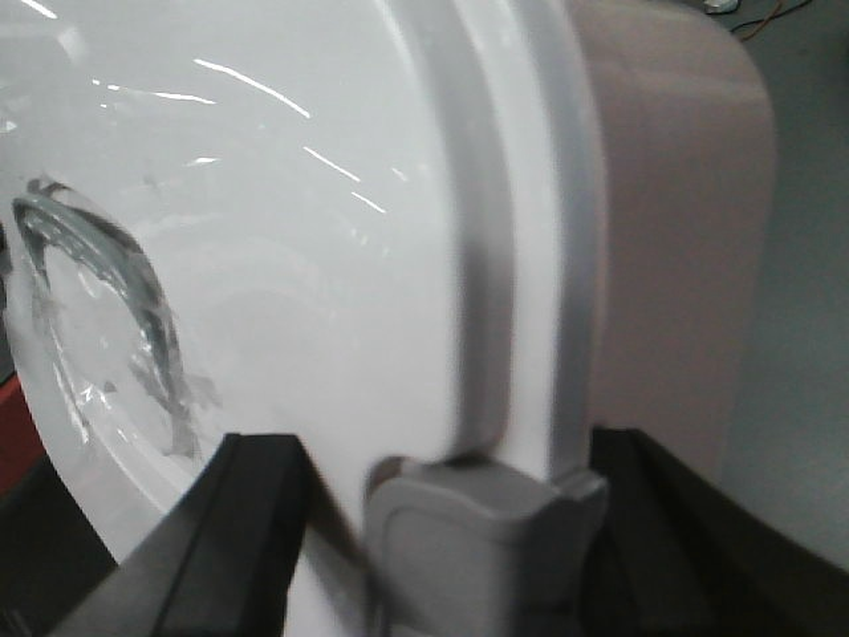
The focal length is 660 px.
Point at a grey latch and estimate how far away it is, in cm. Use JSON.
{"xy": [479, 544], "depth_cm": 8.0}
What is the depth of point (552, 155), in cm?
8.3
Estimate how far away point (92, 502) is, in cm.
27.3
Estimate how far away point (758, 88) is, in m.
0.131
